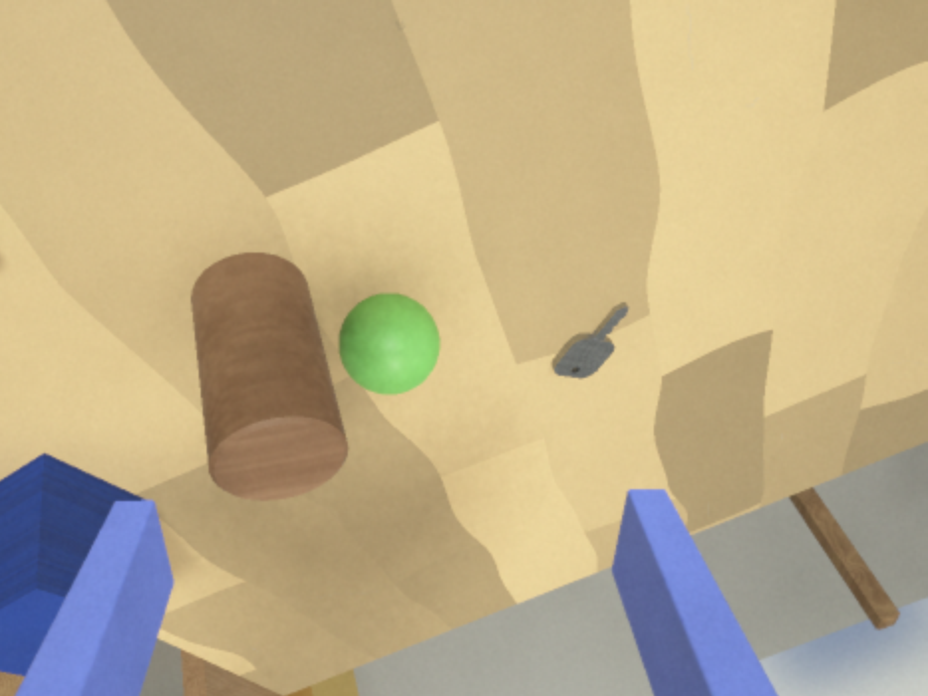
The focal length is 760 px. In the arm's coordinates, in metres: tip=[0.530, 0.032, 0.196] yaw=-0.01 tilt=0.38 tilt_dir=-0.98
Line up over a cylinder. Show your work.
Cylinder: at (265, 380)
Going straight down, the gripper lands at: (284, 133)
Gap right in the picture ≈ -0.019 m
Gap up in the picture ≈ -0.038 m
Picture right, in the arm's axes = (cos(yaw), sin(yaw)) = (cos(-0.01), sin(-0.01)) = (1.000, -0.010)
Picture up, in the arm's axes = (-sin(yaw), cos(yaw)) = (0.010, 1.000)
Move = gap right × picture right + gap up × picture up = -0.019 × (1.000, -0.010) + (-0.038) × (0.010, 1.000) = (-0.019, -0.038) m
Target = tip + move = (0.530, 0.032) + (-0.019, -0.038) = (0.511, -0.006) m
Distance to move = √((-0.019)² + (-0.038)²) = 0.042 m
Lined up before the move (within 0.02 m)? 0.042 ≥ 0.02, so no
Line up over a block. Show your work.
Block: at (12, 563)
Going straight down, the gripper lands at: (284, 133)
Gap right in the picture ≈ -0.116 m
Gap up in the picture ≈ -0.124 m
Picture right, in the arm's axes = (cos(yaw), sin(yaw)) = (cos(-0.01), sin(-0.01)) = (1.000, -0.010)
Picture up, in the arm's axes = (-sin(yaw), cos(yaw)) = (0.010, 1.000)
Move = gap right × picture right + gap up × picture up = -0.116 × (1.000, -0.010) + (-0.124) × (0.010, 1.000) = (-0.117, -0.123) m
Target = tip + move = (0.530, 0.032) + (-0.117, -0.123) = (0.413, -0.091) m
Distance to move = √((-0.117)² + (-0.123)²) = 0.170 m
Lined up before the move (within 0.02 m)? 0.170 ≥ 0.02, so no
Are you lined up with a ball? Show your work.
Ball: at (388, 343)
Going straight down, the gripper lands at: (284, 133)
Gap right in the picture ≈ 0.022 m
Gap up in the picture ≈ -0.061 m
Picture right, in the arm's axes = (cos(yaw), sin(yaw)) = (cos(-0.01), sin(-0.01)) = (1.000, -0.010)
Picture up, in the arm's axes = (-sin(yaw), cos(yaw)) = (0.010, 1.000)
Move = gap right × picture right + gap up × picture up = 0.022 × (1.000, -0.010) + (-0.061) × (0.010, 1.000) = (0.021, -0.061) m
Target = tip + move = (0.530, 0.032) + (0.021, -0.061) = (0.551, -0.029) m
Distance to move = √(0.021² + (-0.061)²) = 0.065 m
Lined up (within 0.02 m)? 0.065 ≥ 0.02, so no
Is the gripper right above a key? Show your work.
Key: at (589, 348)
Going straight down, the gripper lands at: (284, 133)
Gap right in the picture ≈ 0.112 m
Gap up in the picture ≈ -0.116 m
Picture right, in the arm's axes = (cos(yaw), sin(yaw)) = (cos(-0.01), sin(-0.01)) = (1.000, -0.010)
Picture up, in the arm's axes = (-sin(yaw), cos(yaw)) = (0.010, 1.000)
Move = gap right × picture right + gap up × picture up = 0.112 × (1.000, -0.010) + (-0.116) × (0.010, 1.000) = (0.111, -0.117) m
Target = tip + move = (0.530, 0.032) + (0.111, -0.117) = (0.641, -0.085) m
Distance to move = √(0.111² + (-0.117)²) = 0.161 m
Lined up (within 0.02 m)? 0.161 ≥ 0.02, so no
